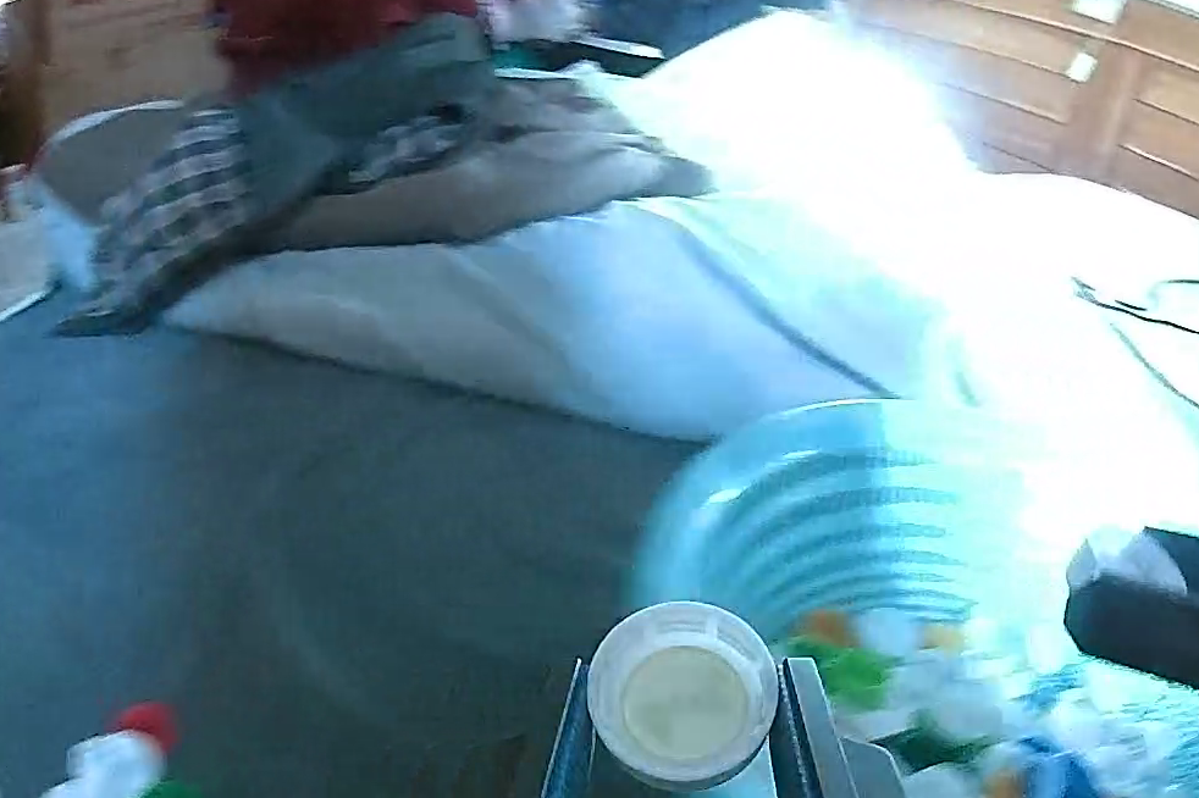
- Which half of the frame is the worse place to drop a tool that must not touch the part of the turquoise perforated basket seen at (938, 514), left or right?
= right
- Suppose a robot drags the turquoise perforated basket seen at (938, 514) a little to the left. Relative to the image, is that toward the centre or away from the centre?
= toward the centre
